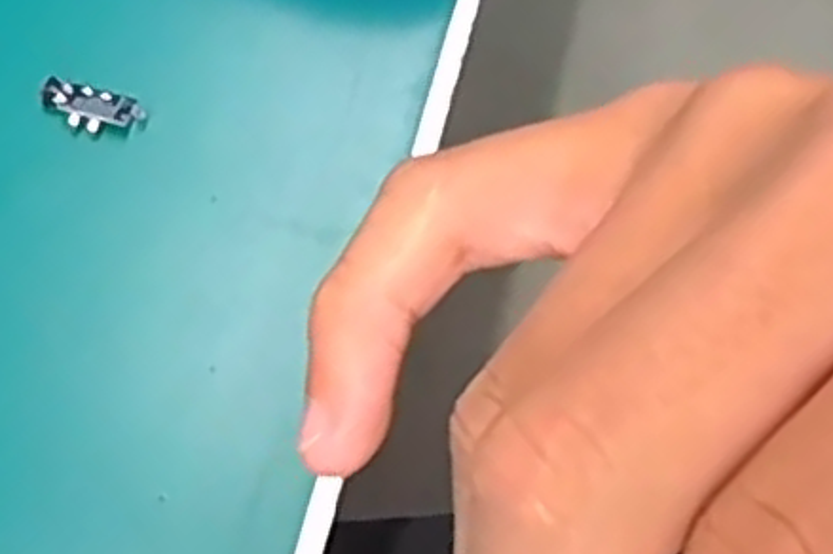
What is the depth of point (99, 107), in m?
0.283
